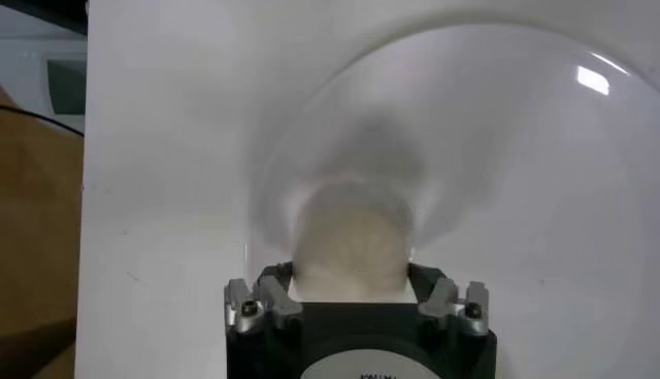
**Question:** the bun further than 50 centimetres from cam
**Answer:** nope

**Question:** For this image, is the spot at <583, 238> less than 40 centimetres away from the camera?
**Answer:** yep

